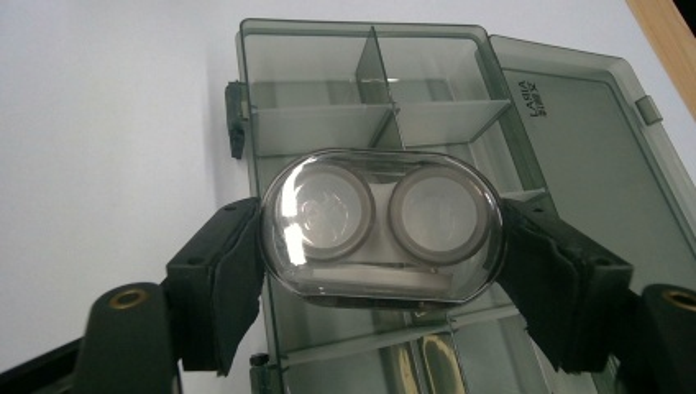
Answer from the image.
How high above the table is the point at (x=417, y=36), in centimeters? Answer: 3.8 centimeters.
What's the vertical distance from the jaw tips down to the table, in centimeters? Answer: 6.8 centimeters.
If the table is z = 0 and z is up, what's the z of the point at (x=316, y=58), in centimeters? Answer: 2.1 centimeters.
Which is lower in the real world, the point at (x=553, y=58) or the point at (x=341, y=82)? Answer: The point at (x=341, y=82).
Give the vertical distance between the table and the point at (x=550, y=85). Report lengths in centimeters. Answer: 1.8 centimeters.
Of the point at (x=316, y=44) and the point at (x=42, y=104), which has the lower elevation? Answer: The point at (x=42, y=104).
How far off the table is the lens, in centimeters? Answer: 17.1 centimeters.
